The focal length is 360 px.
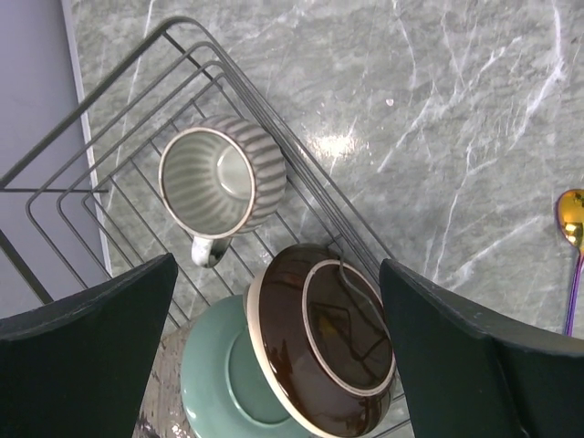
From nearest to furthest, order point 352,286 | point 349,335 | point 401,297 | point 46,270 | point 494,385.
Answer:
point 494,385 → point 401,297 → point 349,335 → point 352,286 → point 46,270

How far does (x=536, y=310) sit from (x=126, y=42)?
0.50 meters

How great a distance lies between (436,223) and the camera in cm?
35.0

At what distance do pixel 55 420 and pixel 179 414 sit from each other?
0.837ft

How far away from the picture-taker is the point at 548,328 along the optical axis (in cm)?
34.8

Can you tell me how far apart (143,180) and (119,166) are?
32 mm

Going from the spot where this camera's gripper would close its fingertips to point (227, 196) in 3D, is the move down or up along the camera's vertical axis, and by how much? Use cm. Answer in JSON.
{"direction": "up", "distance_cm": 4.1}

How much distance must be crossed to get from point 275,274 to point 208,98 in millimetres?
205

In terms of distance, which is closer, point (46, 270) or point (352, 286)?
point (352, 286)

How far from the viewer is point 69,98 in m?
0.40

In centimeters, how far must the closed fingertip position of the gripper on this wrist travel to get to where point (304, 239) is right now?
22.6

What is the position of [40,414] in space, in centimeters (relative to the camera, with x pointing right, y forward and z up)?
(-5.1, 7.2, -3.9)

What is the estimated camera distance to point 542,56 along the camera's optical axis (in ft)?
1.03

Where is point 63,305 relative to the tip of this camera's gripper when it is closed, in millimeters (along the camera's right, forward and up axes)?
(-52, -59, -4)

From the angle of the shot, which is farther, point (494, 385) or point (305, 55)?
point (305, 55)

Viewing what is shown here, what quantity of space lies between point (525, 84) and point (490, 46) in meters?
0.05

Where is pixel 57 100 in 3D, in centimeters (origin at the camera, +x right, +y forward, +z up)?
(-25.8, 39.1, 13.3)

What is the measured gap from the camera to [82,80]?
38.9 centimetres

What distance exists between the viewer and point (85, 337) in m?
0.09

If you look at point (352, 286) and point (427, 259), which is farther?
point (427, 259)

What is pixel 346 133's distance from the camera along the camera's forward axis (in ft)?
1.15

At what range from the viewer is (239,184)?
341 millimetres

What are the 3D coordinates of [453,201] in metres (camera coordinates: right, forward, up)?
(0.158, 0.345, 0.019)

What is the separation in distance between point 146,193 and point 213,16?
19.8cm

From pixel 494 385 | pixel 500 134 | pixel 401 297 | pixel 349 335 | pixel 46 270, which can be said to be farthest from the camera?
pixel 46 270

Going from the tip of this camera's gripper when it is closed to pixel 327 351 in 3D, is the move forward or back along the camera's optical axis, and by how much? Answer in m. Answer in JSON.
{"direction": "forward", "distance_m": 0.105}

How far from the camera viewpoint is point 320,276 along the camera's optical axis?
0.947 ft
